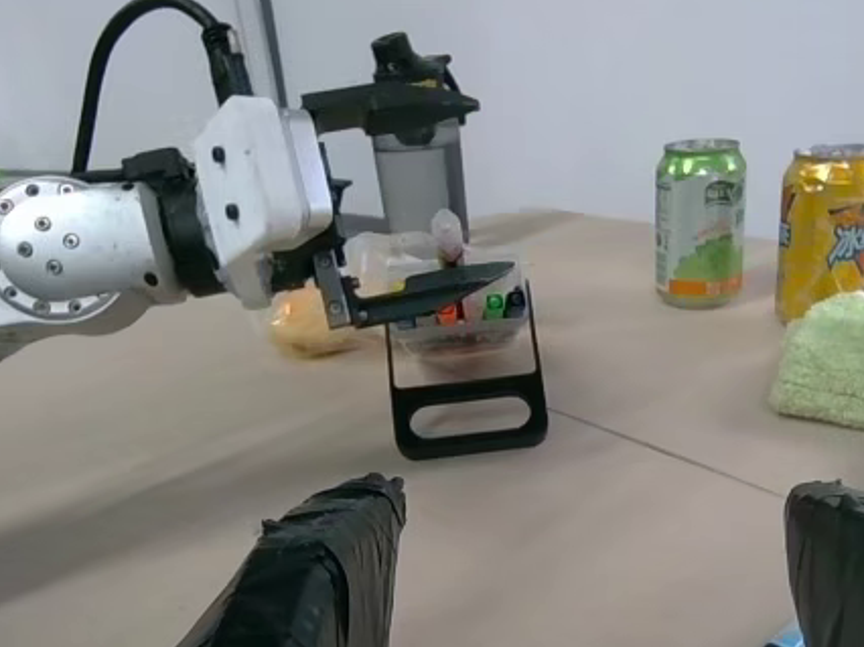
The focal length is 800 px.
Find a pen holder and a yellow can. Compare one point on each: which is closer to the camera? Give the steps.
Pen holder: at (481, 357), depth ≈ 40.1 cm
Yellow can: at (836, 185), depth ≈ 44.3 cm
Compare the depths: 40.1 < 44.3
Closer to the camera: pen holder
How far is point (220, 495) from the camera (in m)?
0.380
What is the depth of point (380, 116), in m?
0.312
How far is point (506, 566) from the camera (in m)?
0.307
